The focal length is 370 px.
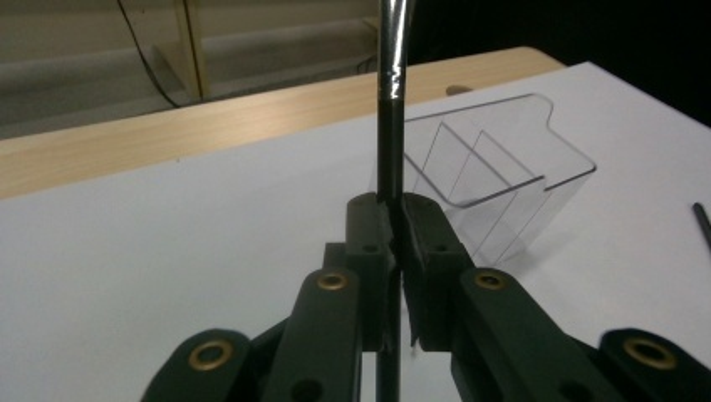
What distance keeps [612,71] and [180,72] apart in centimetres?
145.5

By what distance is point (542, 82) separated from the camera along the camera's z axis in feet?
1.588

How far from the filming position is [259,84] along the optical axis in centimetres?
159.8

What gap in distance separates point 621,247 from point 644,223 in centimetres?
5.0

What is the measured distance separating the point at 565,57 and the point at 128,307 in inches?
49.30

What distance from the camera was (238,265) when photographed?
23.0 cm

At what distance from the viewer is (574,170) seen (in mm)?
226

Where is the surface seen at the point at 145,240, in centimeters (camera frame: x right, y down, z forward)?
(-13.5, 2.5, 23.1)

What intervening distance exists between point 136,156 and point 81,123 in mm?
1214

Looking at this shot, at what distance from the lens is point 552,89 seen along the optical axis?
0.476 m

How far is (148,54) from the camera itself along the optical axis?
4.818ft

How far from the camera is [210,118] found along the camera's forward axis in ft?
1.177

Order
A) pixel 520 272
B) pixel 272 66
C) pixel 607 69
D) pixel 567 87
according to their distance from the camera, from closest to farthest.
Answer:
pixel 520 272
pixel 567 87
pixel 607 69
pixel 272 66

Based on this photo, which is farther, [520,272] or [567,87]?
[567,87]

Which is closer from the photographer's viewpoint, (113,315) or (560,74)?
(113,315)

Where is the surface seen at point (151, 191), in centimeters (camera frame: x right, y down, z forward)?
(-14.6, -0.7, 25.8)

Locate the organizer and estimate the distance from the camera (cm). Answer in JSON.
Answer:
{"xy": [487, 180], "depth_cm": 21.1}

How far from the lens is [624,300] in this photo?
260 millimetres
